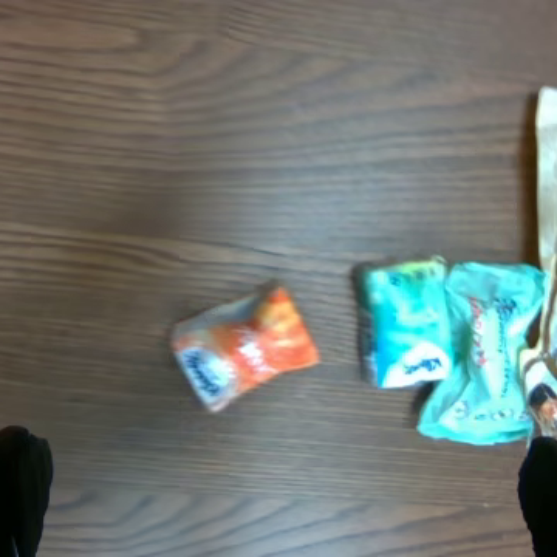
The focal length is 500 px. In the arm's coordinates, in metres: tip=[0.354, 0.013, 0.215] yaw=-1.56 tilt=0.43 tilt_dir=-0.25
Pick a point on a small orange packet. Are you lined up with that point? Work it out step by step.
Small orange packet: at (242, 342)
Where the gripper would land: (239, 324)
Gap right in the picture ≈ 0.002 m
Gap up in the picture ≈ -0.010 m
Picture right, in the arm's axes = (cos(yaw), sin(yaw)) = (cos(-1.56), sin(-1.56)) = (0.011, -1.000)
Picture up, in the arm's axes = (-sin(yaw), cos(yaw)) = (1.000, 0.011)
Move = gap right × picture right + gap up × picture up = 0.002 × (0.011, -1.000) + (-0.010) × (1.000, 0.011) = (-0.010, -0.002) m
Target = tip + move = (0.354, 0.013) + (-0.010, -0.002) = (0.344, 0.011) m
Distance to move = √((-0.010)² + (-0.002)²) = 0.010 m
Lined up (within 0.02 m)? 0.010 < 0.02, so yes
